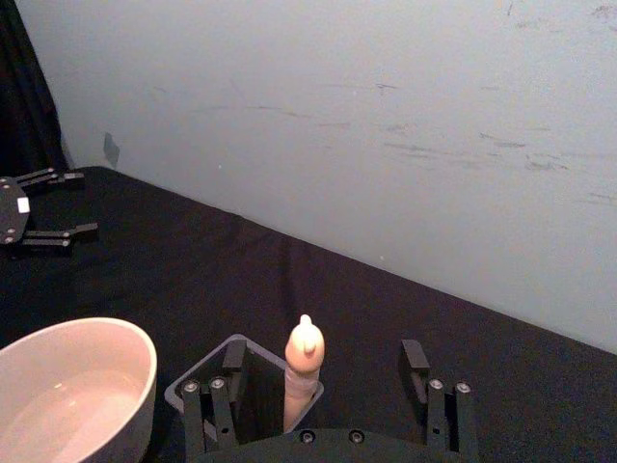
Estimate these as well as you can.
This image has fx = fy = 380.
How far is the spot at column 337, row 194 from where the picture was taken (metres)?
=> Estimated at 0.485 metres.
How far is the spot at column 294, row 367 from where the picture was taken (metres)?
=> Estimated at 0.163 metres.
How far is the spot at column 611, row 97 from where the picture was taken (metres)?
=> Estimated at 0.289 metres.
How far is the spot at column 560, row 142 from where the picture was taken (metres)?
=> Estimated at 0.320 metres.
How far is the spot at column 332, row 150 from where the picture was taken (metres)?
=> Estimated at 0.463 metres.
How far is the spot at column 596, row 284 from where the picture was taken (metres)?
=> Estimated at 0.348 metres.
